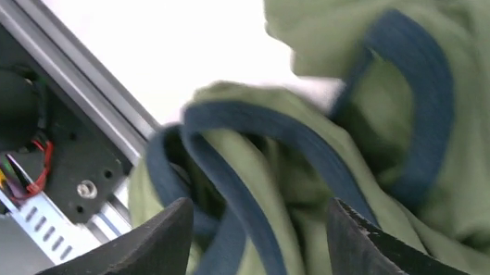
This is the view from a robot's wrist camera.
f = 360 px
quick check: the navy trim strap located at (395,37) left or right of the tool tip
a. left
b. right
Answer: b.
Based on this wrist cam shot, is the green cloth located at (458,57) left of where the TCP is now?
a. Yes
b. No
Answer: b.
Forward distance along the approach axis, fingertips to the green cloth?
a. 66 millimetres
b. 18 millimetres
c. 34 millimetres
d. 9 millimetres
Answer: c.
